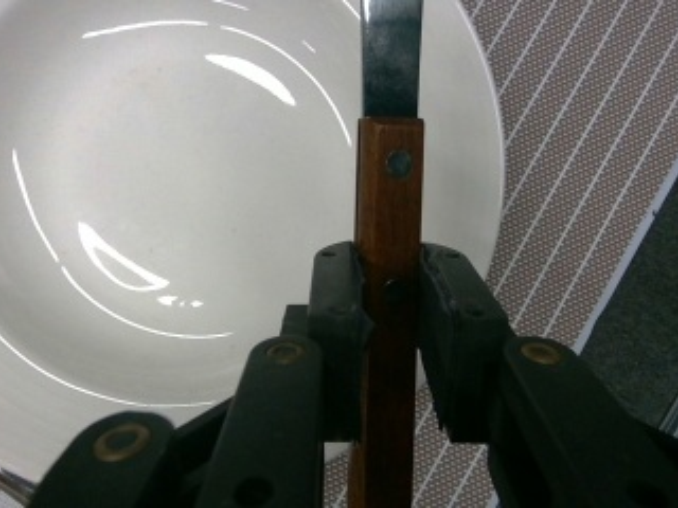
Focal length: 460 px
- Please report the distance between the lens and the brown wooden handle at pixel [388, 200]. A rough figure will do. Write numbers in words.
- eight centimetres
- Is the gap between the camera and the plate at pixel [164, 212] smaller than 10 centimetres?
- nope
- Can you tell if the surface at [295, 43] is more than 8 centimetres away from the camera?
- yep
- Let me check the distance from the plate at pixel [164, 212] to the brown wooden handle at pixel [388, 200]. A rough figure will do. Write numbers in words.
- twelve centimetres
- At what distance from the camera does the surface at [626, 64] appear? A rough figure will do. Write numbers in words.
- eighteen centimetres
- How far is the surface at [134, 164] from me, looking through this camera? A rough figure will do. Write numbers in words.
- seventeen centimetres
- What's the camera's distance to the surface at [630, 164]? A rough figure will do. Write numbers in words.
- eighteen centimetres
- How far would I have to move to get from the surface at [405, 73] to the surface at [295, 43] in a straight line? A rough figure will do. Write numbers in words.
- ten centimetres
